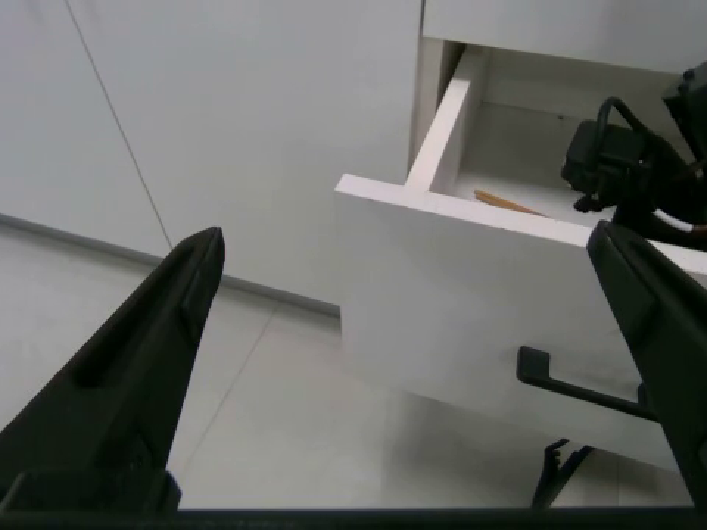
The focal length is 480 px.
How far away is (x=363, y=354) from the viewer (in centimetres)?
39.8

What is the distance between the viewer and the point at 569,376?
0.323m

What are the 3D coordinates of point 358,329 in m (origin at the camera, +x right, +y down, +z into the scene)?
(0.005, 0.049, 0.368)

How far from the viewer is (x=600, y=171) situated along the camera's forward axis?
314 millimetres

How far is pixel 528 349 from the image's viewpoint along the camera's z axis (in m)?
0.313

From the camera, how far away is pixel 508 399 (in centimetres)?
37.8

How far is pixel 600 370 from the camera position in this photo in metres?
0.308

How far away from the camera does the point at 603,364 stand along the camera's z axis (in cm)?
30.3

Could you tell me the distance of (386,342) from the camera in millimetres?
372

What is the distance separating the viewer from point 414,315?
13.04 inches
